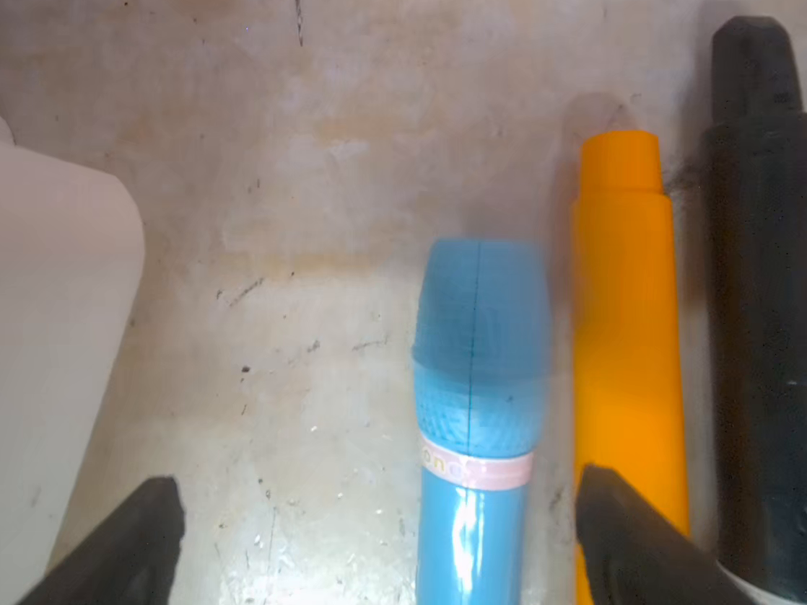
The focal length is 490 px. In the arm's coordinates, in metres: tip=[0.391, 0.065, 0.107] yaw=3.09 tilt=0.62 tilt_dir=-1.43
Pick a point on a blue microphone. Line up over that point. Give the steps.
Blue microphone: pixel (475, 414)
Going straight down, the gripper lands at: (407, 422)
Error right in the image ≈ 0.024 m
Error up in the image ≈ 0.009 m
Image right, in the arm's axes = (cos(yaw), sin(yaw)) = (cos(3.09), sin(3.09)) = (-0.999, 0.052)
Image up, in the arm's axes = (-sin(yaw), cos(yaw)) = (-0.052, -0.999)
Move = error right · image right + error up · image up = 0.024 · (-0.999, 0.052) + 0.009 · (-0.052, -0.999) = (-0.024, -0.008) m
Target = tip + move = (0.391, 0.065) + (-0.024, -0.008) = (0.367, 0.057) m
Distance to move = √((-0.024)² + (-0.008)²) = 0.025 m
Lined up before moving (within 0.02 m)? 0.025 ≥ 0.02, so no
